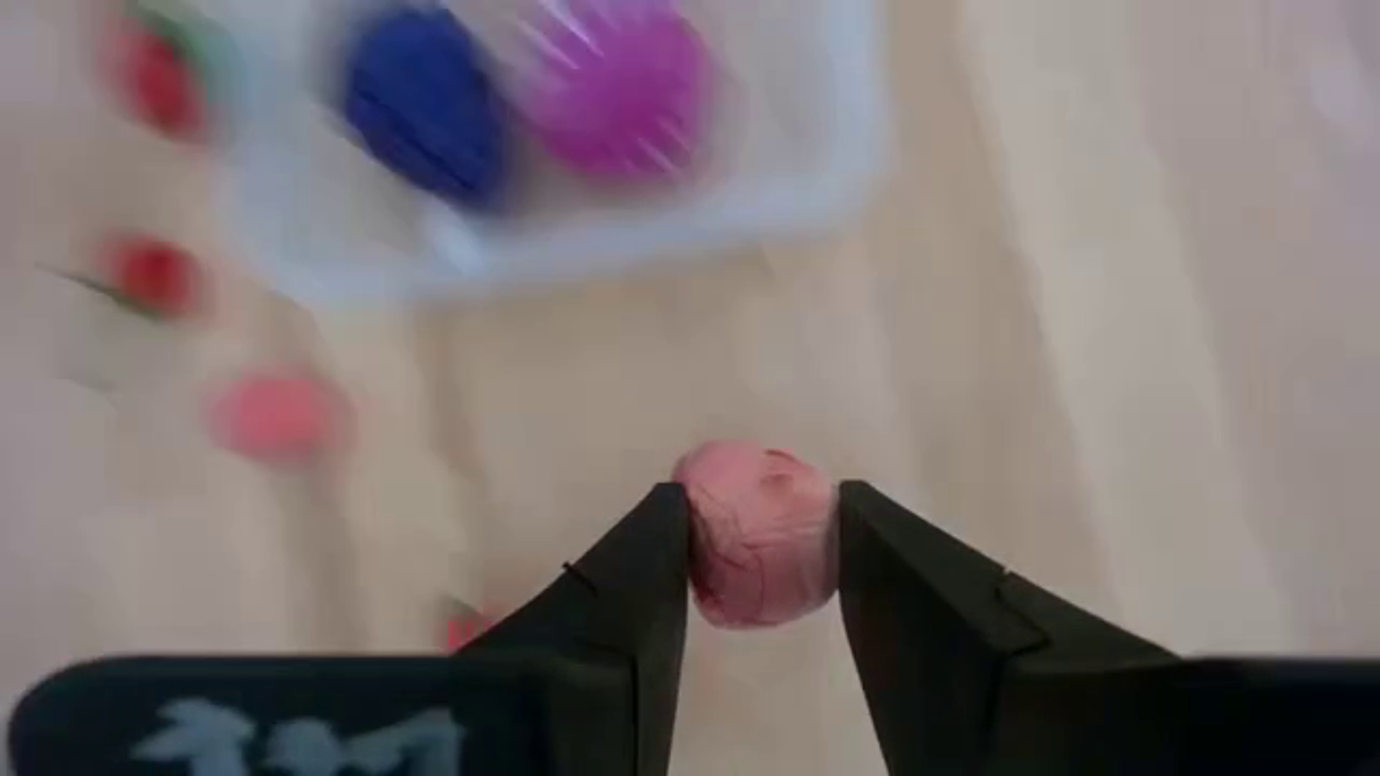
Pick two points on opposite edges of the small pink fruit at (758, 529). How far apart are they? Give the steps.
Actual span ≈ 2.7 cm
Edge pixels: (752, 443), (766, 626)
Span in the image = √((766 - 752)² + (626 - 443)²) = 184 px
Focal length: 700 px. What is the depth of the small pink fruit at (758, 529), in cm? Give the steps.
Distance from the camera = focal length · actual span / span in the image = 700 · 2.7 / 184 = 10.3 cm
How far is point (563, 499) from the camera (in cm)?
22.6
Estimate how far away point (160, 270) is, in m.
0.233
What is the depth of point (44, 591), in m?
0.243
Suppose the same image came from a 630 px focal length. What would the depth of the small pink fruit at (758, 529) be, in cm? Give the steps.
Distance from the camera = focal length · actual span / span in the image = 630 · 2.7 / 184 = 9.2 cm
